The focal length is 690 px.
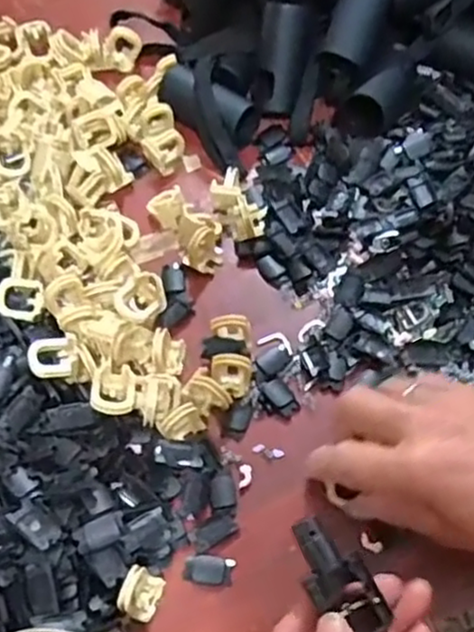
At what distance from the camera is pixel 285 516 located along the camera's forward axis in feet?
1.122

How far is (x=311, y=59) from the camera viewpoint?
17.76 inches

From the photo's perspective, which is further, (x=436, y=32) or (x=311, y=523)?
(x=436, y=32)

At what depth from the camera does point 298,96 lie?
0.453m

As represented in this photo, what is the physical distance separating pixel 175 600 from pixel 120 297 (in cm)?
15.9

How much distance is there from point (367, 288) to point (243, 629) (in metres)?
0.196

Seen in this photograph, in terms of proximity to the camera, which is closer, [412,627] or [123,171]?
[412,627]

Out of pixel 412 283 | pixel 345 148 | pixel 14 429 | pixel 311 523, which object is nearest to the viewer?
pixel 311 523

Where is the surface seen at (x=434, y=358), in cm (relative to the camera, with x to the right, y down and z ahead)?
(10.9, 2.3, 37.2)

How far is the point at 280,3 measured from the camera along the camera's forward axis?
0.446 meters

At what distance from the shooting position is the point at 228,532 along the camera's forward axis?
339 mm

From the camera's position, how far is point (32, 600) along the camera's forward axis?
0.308 m

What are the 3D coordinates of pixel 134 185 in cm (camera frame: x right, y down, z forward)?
(-6.4, -8.1, 45.3)

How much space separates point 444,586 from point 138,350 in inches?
8.07

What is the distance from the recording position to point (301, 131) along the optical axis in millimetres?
455

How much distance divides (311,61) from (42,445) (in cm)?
28.6

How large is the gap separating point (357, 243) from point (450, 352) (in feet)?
0.279

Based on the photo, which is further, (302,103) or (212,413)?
(302,103)

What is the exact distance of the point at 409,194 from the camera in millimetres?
414

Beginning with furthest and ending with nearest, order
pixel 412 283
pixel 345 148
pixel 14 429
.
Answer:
1. pixel 345 148
2. pixel 412 283
3. pixel 14 429

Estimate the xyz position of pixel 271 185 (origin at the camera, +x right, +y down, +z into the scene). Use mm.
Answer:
(22, -80, 440)

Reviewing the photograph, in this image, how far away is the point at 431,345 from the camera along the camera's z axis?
375 millimetres

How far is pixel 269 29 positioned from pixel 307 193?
0.335 ft
